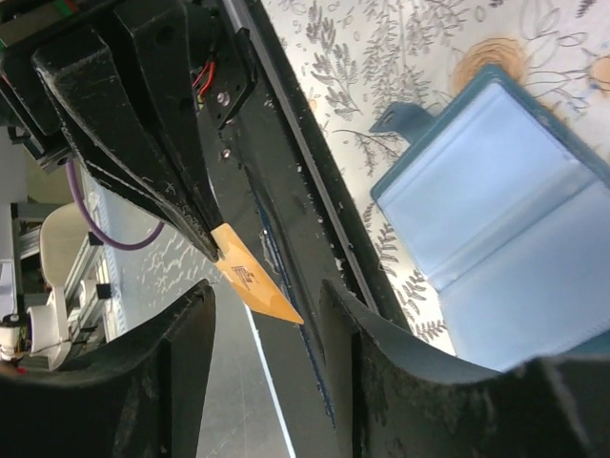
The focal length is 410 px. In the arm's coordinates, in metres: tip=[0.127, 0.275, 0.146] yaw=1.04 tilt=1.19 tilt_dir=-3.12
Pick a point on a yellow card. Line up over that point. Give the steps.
Yellow card: at (258, 291)
Going straight down, the gripper lands at: (453, 272)
Error right in the picture ≈ -0.042 m
Error up in the picture ≈ -0.007 m
Picture right, in the arm's axes = (cos(yaw), sin(yaw)) = (cos(1.04), sin(1.04)) = (0.506, 0.862)
Picture up, in the arm's axes = (-sin(yaw), cos(yaw)) = (-0.862, 0.506)
Move = error right × picture right + error up × picture up = -0.042 × (0.506, 0.862) + (-0.007) × (-0.862, 0.506) = (-0.015, -0.040) m
New position = tip + move = (0.127, 0.275) + (-0.015, -0.040) = (0.112, 0.235) m
Length of the move = √((-0.015)² + (-0.040)²) = 0.043 m
Already lined up (within 0.02 m)? 0.043 ≥ 0.02, so no
